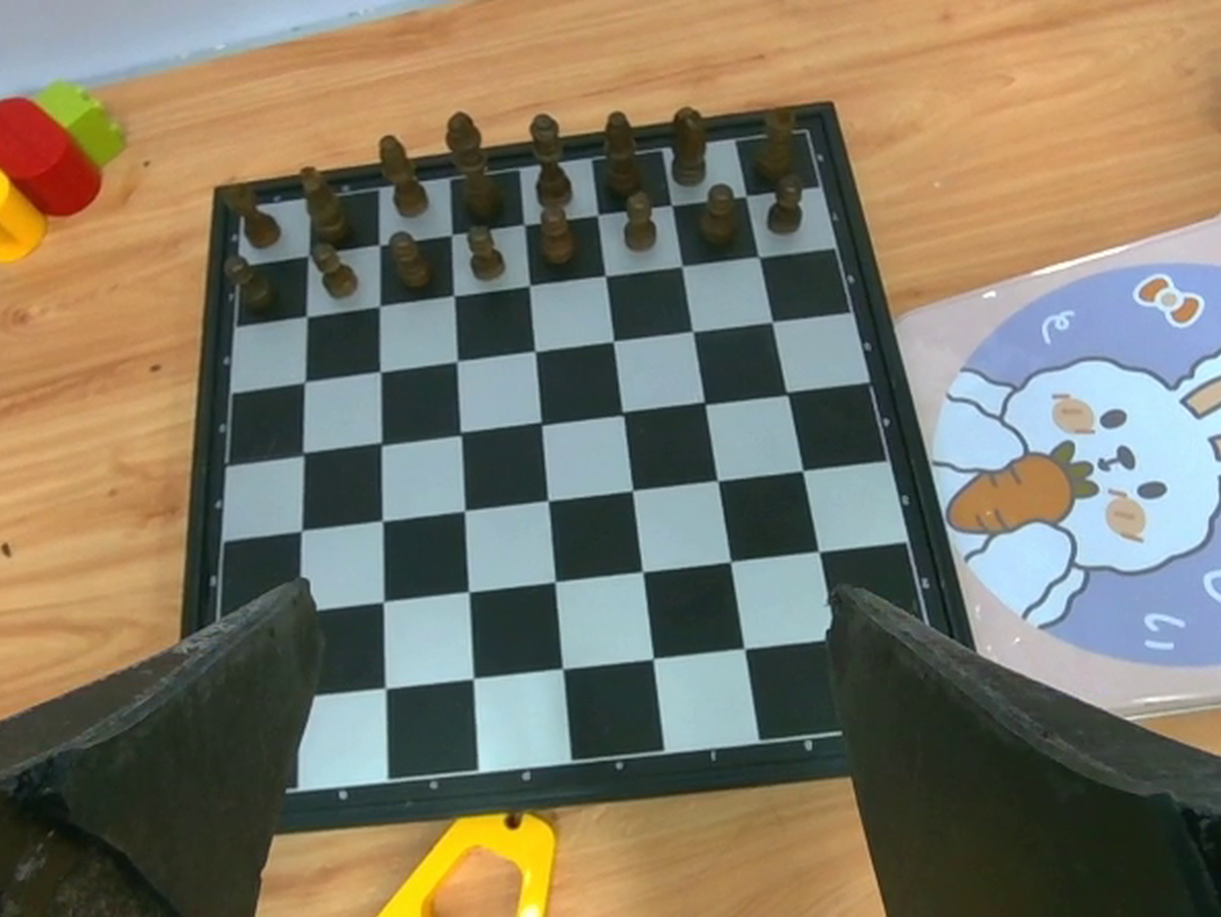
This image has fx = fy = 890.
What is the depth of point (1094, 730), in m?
0.089
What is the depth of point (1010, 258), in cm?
42.3
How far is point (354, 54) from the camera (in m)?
0.506
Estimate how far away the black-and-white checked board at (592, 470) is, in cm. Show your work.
Physical size ≈ 30.9 cm
Endpoints: (192, 525), (913, 427)
Size in pixels = √((913 − 192)² + (525 − 427)²) = 728 px
Distance from the camera = focal length × physical size ÷ size in pixels = 890 × 30.9 ÷ 728 = 37.8 cm
